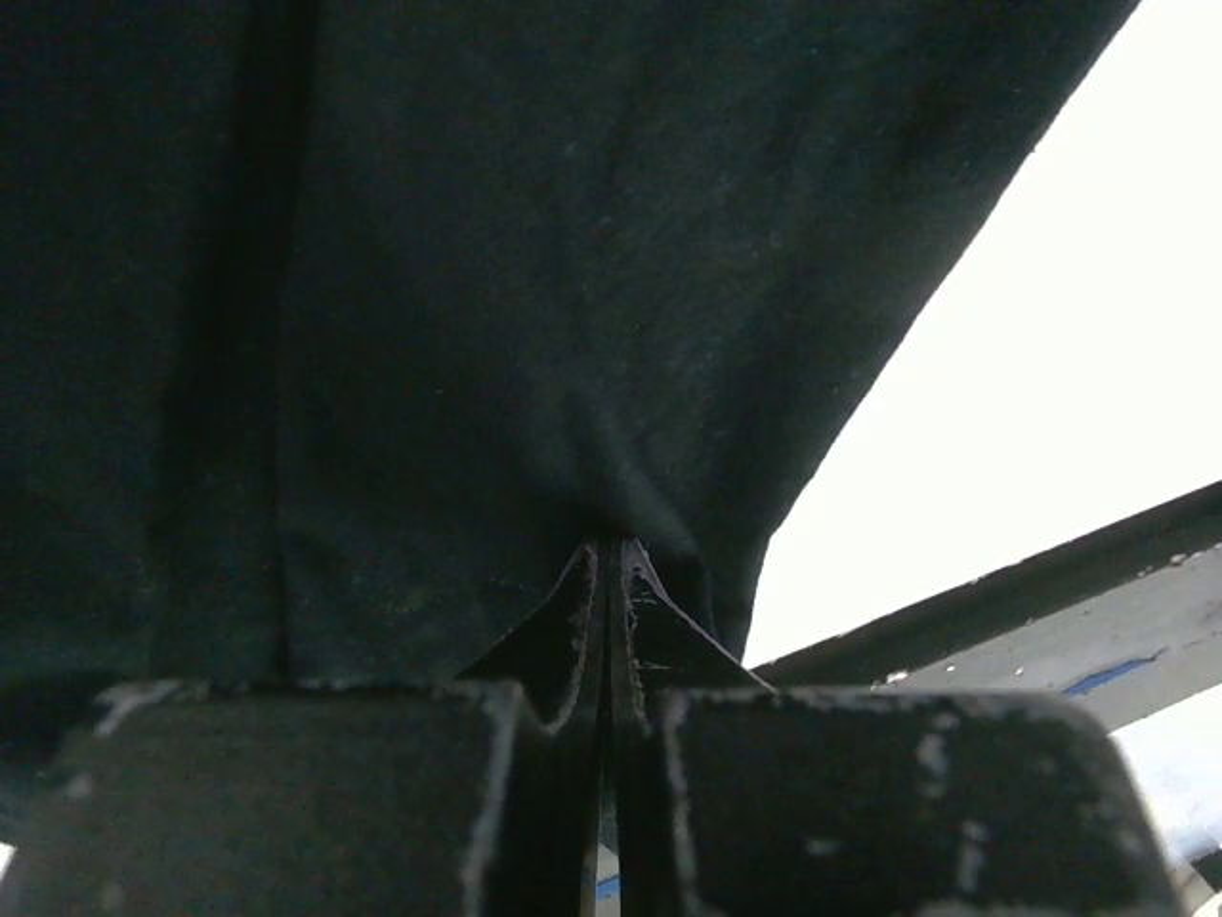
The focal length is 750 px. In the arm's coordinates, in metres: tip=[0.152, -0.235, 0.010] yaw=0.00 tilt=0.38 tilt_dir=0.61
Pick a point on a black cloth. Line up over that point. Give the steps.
Black cloth: pixel (478, 289)
Spot straight below the gripper: (593, 529)
Offset right in the picture ≈ -0.018 m
Offset up in the picture ≈ 0.057 m
Picture right, in the arm's axes = (cos(yaw), sin(yaw)) = (cos(0.00), sin(0.00)) = (1.000, 0.000)
Picture up, in the arm's axes = (-sin(yaw), cos(yaw)) = (0.000, 1.000)
Move = offset right × picture right + offset up × picture up = -0.018 × (1.000, 0.000) + 0.057 × (0.000, 1.000) = (-0.018, 0.057) m
Target = tip + move = (0.152, -0.235) + (-0.018, 0.057) = (0.134, -0.178) m
Distance to move = √((-0.018)² + 0.057²) = 0.060 m
Lined up to begin with (within 0.02 m)? 0.060 ≥ 0.02, so no
